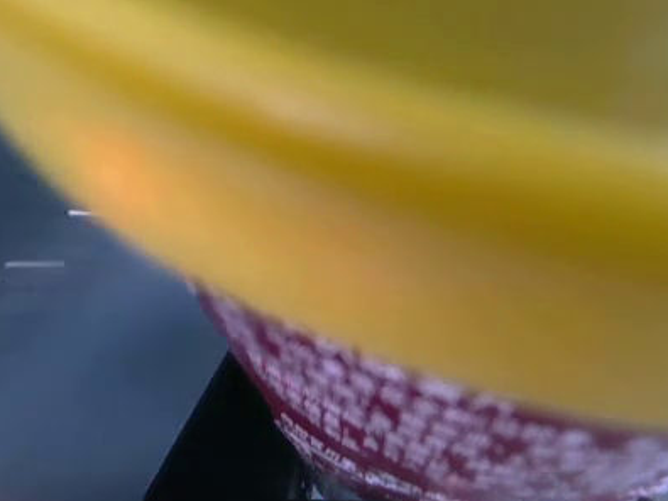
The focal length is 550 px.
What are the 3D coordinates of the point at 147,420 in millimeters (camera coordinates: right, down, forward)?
(-108, 100, 333)

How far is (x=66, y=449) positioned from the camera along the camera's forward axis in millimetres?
323

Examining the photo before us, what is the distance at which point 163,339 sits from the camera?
372 millimetres

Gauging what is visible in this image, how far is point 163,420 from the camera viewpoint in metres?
0.332

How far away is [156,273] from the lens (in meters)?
0.410

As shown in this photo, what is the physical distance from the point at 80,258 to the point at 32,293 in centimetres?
3.6

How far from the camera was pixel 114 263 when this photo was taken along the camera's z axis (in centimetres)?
39.8

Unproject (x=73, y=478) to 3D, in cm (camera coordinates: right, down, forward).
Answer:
(-14.1, 12.4, 31.1)

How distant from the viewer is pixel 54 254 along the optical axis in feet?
1.159

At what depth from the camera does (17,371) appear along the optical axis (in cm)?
35.7

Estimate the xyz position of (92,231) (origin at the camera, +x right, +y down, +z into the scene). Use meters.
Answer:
(-0.155, -0.012, 0.374)

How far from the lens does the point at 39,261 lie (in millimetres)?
345

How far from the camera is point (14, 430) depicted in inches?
13.16
